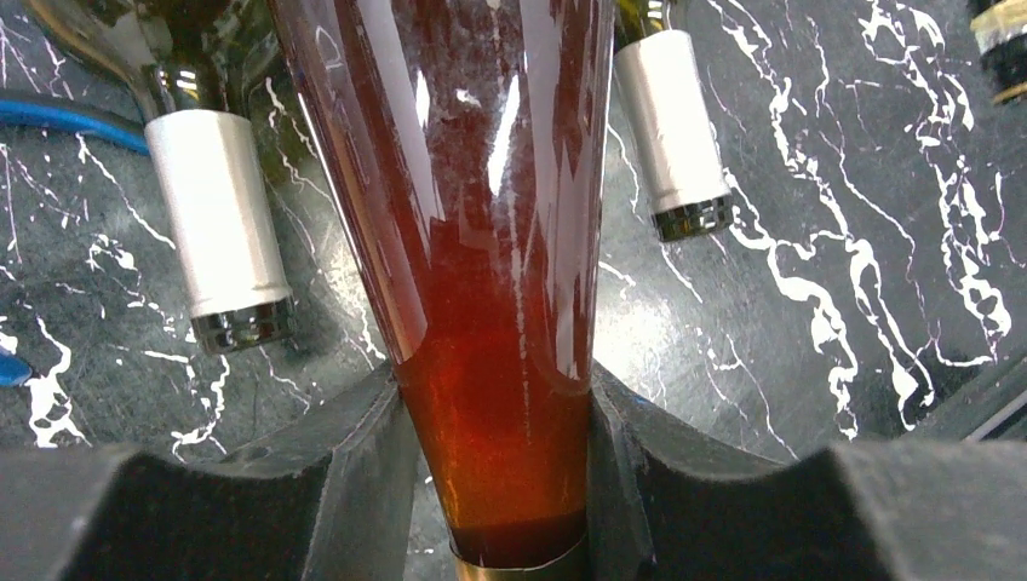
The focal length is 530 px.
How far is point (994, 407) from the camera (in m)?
0.31
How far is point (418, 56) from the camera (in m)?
0.08
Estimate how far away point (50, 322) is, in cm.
21.6
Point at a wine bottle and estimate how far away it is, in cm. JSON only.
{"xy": [654, 57], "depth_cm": 17.8}
